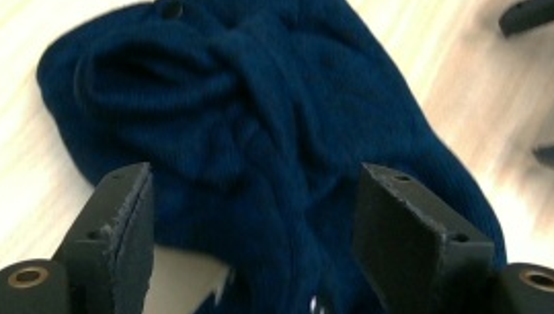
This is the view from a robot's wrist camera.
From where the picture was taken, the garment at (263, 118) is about 0.177 metres away.
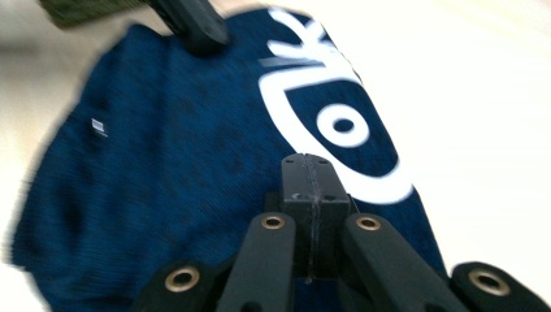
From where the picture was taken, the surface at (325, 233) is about 0.077 metres away.
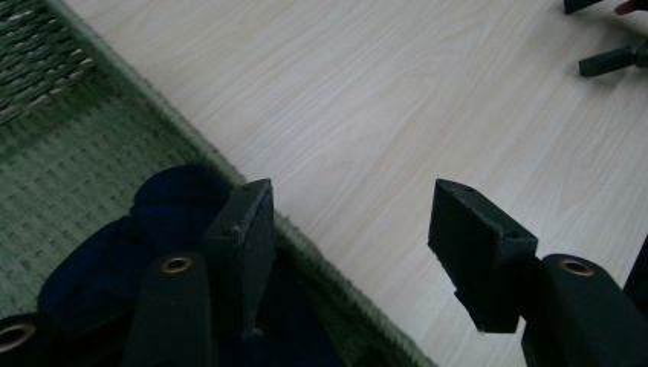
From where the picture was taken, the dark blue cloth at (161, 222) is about 0.225 metres away.
